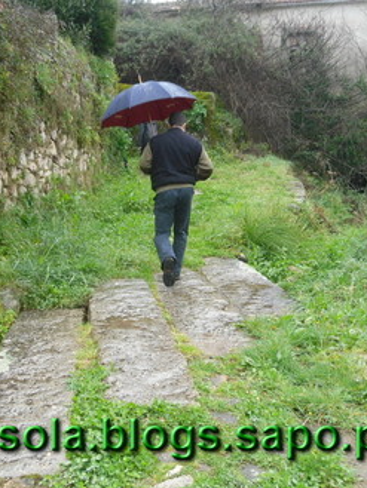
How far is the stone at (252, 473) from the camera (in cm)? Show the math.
Opposite edges: (241, 471), (264, 471)
Actual size ≈ 10.4 cm
Size in the image = 264 − 241 = 23 px
Focal length ≈ 600 px
Depth = focal length × actual size ÷ size in the image = 600 × 10.4 ÷ 23 = 271.3 cm
